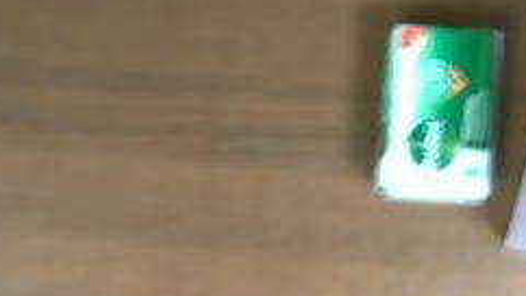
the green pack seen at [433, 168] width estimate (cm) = 5.9
